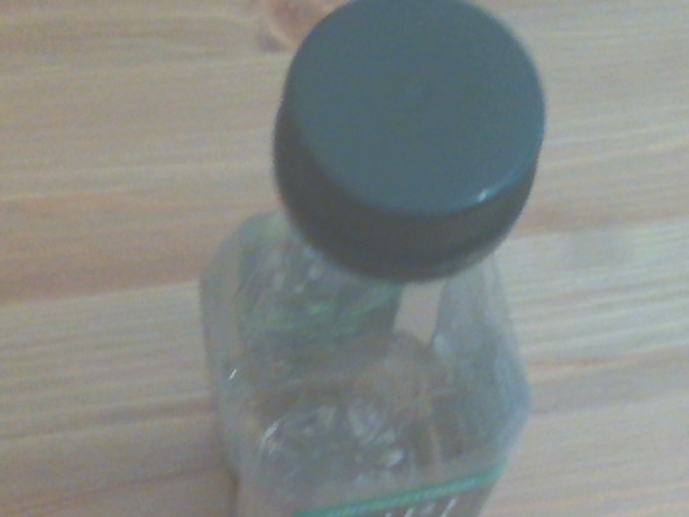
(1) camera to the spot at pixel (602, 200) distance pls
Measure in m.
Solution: 0.391 m
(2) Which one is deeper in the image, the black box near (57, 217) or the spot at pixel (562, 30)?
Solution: black box not visible
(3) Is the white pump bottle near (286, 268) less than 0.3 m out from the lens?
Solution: not in the image
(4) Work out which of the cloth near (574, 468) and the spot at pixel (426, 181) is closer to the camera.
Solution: not found
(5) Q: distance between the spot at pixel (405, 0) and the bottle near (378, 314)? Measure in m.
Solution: 0.054 m
